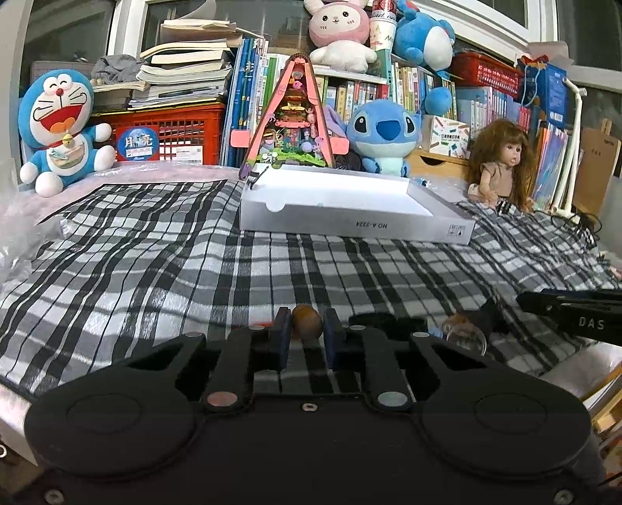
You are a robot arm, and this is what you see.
The spot at x=206, y=84 or the spot at x=430, y=225, which one's closer? Answer: spot at x=430, y=225
How far apart, point to point, are the spot at x=432, y=264 and the spot at x=347, y=42, in metres? Leave out the unit. Answer: 0.607
Checking: how far is the spot at x=98, y=198 from the spot at x=430, y=225, in metres? Leave out the unit. Answer: 0.464
What's the depth of the spot at x=98, y=198 in this frame, in metres? Leave out the unit. Answer: 0.345
Let me know the depth of the spot at x=125, y=372. Answer in metres. Leave out the unit. Answer: 0.061
Let me know the depth of the spot at x=432, y=264. Answer in metres. Leave out the unit. Answer: 0.292
How far into the scene is the spot at x=196, y=162, counting from the camera, in metres? Leave out the unit. Answer: 0.567
